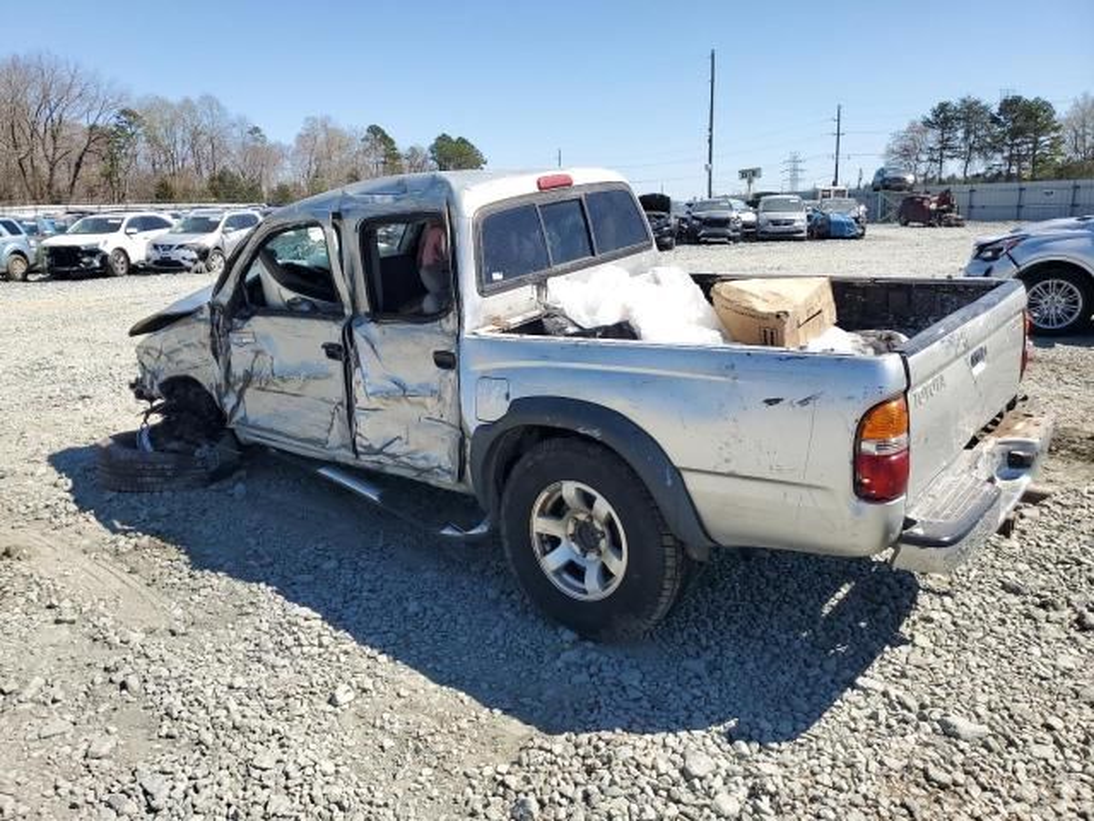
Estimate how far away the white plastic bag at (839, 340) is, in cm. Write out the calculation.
Edges: (806, 346), (873, 350)
True span ≈ 30.2 cm
Span in the image = √((873 - 806)² + (350 - 346)²) = 67 px
Focal length ≈ 850 px
Depth = focal length × true span / span in the image = 850 × 30.2 / 67 = 383.1 cm
